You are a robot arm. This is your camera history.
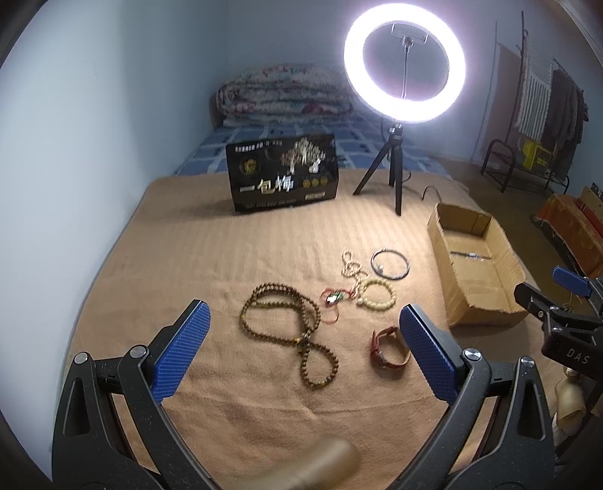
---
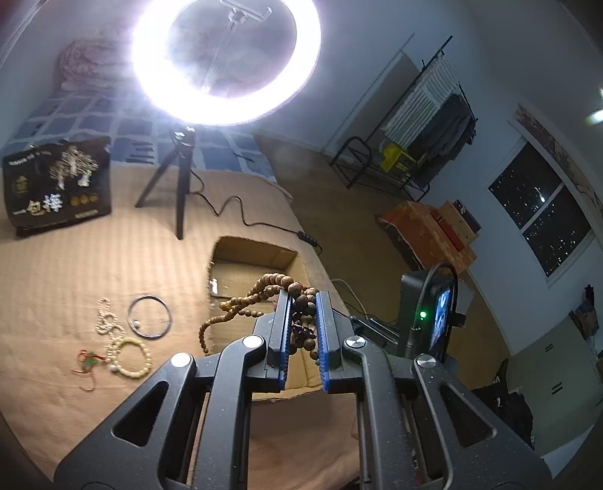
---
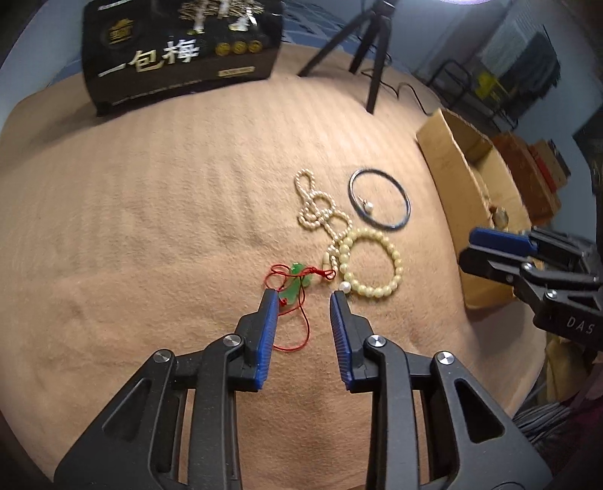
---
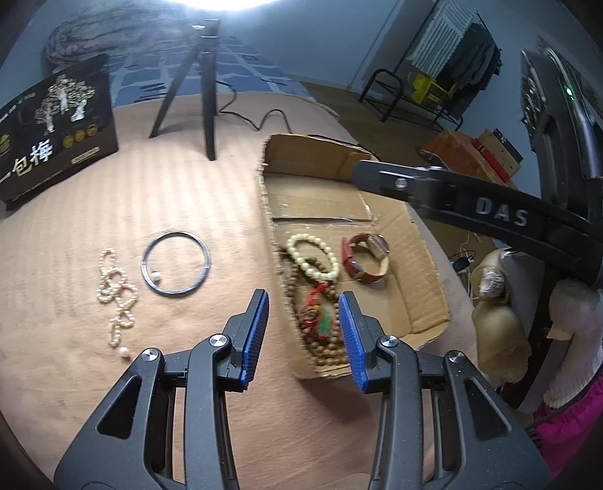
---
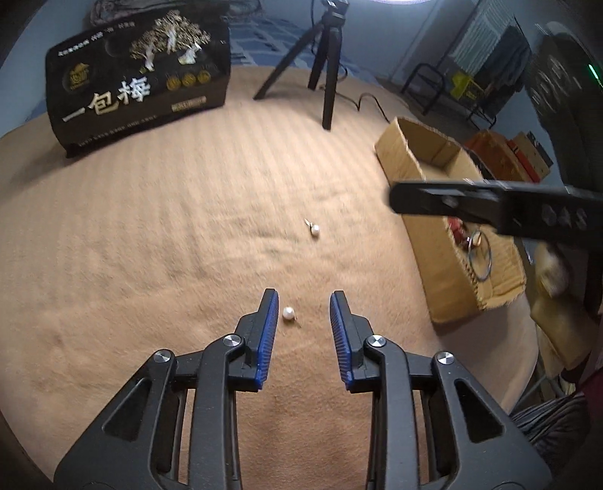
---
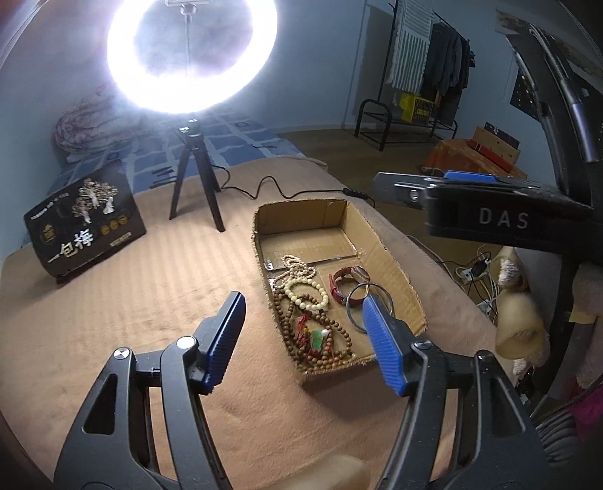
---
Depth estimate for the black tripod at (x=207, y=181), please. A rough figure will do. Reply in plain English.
Looks like 377 mm.
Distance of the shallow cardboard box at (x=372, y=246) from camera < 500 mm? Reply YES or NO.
YES.
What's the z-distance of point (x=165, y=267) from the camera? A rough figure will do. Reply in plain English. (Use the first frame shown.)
Somewhere near 372 mm.
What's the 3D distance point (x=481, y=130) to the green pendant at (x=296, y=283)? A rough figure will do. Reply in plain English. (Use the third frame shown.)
My estimate is 2416 mm.
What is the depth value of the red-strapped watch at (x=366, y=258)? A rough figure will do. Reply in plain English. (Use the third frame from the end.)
Approximately 283 mm.
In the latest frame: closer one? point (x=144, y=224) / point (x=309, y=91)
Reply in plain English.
point (x=144, y=224)
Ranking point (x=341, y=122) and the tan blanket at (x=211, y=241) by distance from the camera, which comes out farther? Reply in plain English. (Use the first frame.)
My answer is point (x=341, y=122).
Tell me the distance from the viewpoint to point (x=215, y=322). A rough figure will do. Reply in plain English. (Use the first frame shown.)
It's roughly 303 mm from the lens.
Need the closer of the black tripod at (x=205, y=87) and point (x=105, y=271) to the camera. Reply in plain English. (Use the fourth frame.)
The closer one is point (x=105, y=271).
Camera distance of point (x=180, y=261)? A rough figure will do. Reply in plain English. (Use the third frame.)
I'd estimate 144 mm.
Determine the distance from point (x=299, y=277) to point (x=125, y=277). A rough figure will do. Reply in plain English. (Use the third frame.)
Estimated: 126 mm.
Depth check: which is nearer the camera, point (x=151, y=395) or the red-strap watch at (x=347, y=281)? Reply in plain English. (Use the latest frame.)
The closer one is point (x=151, y=395).
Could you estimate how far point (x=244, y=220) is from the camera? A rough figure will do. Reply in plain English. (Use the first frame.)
Maybe 478 mm.
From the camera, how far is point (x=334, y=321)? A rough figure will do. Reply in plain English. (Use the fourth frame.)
Maybe 215 mm.
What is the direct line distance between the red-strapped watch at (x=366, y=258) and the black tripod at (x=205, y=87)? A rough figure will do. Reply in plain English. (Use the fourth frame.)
Roughly 310 mm.
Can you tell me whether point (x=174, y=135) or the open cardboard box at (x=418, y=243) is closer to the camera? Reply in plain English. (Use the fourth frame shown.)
The open cardboard box at (x=418, y=243) is closer.
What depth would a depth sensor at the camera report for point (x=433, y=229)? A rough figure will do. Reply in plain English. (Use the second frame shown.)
Its depth is about 1530 mm.
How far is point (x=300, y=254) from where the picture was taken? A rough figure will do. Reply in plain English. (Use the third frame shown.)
Estimated at 172 mm.
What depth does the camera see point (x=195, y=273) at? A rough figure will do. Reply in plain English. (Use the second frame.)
About 376 mm.
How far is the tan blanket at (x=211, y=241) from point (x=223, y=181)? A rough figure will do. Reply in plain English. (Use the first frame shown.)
About 243 mm, straight-line.
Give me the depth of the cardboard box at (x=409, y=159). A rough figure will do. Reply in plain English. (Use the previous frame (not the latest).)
Close to 226 mm.
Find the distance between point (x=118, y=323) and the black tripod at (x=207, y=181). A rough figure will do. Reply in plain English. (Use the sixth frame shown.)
roughly 280 mm
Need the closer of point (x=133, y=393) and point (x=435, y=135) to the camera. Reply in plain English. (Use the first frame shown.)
Pretty sure it's point (x=133, y=393).
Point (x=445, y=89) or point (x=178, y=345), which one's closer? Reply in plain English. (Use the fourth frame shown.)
That's point (x=178, y=345).
